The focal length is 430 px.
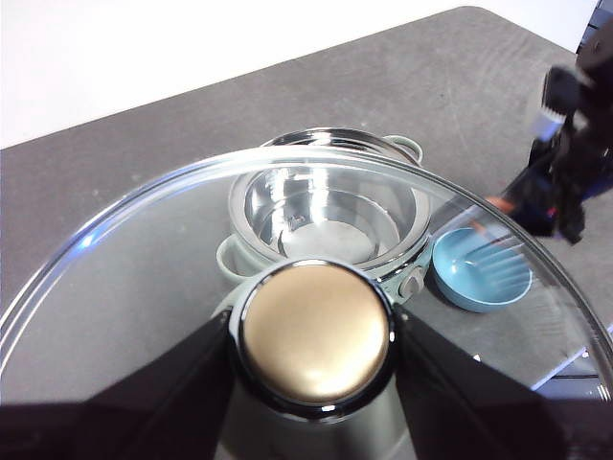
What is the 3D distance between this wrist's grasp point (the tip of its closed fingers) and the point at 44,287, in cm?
9.7

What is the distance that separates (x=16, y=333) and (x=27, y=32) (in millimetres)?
711

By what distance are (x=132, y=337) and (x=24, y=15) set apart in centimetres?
52.1

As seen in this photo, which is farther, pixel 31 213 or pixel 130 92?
pixel 130 92

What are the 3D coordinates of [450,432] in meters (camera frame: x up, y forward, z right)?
(-0.039, 0.085, 0.027)

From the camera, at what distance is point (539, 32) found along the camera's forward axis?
1.38m

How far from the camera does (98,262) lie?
22.61 inches

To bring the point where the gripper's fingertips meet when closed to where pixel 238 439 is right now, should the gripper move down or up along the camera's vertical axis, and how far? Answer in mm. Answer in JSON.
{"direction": "down", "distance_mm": 27}

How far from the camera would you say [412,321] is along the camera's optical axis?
11.6 centimetres

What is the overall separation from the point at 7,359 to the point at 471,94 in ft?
2.89

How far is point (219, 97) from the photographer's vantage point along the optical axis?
0.87 meters

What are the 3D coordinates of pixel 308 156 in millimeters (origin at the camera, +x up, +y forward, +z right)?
(31, 183, -2)

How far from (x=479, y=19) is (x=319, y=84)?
48.0cm

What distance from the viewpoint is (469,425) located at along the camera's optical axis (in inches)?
3.03

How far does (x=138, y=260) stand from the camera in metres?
0.58

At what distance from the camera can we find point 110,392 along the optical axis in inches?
3.24

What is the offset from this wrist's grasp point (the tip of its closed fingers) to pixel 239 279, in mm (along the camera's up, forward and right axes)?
(-28, 355, -83)

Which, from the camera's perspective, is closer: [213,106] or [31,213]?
[31,213]

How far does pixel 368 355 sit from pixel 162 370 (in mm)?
45

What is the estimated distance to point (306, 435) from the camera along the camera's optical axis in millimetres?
108

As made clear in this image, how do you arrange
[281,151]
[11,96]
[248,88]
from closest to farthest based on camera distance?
1. [281,151]
2. [11,96]
3. [248,88]

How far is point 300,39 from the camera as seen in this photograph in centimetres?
94.7

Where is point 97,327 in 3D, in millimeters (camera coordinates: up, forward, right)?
(-115, 522, -259)

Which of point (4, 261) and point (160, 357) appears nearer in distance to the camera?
point (160, 357)

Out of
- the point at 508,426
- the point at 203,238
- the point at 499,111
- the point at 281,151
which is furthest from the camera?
the point at 499,111

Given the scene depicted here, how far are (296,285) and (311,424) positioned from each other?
33 mm

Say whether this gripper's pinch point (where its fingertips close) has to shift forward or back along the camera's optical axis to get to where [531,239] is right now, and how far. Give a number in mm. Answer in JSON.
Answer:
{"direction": "forward", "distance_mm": 34}
